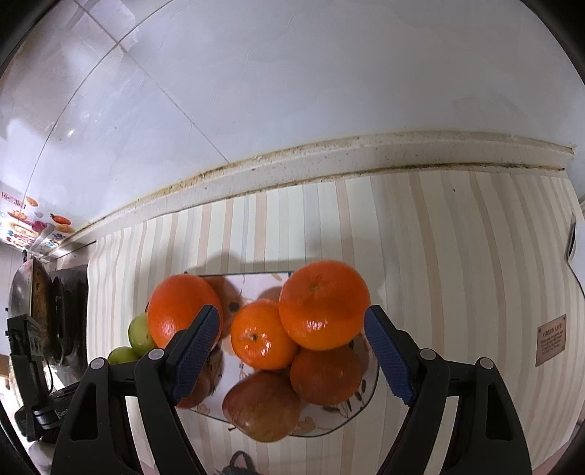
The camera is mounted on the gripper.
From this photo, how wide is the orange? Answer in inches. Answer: 2.5 in
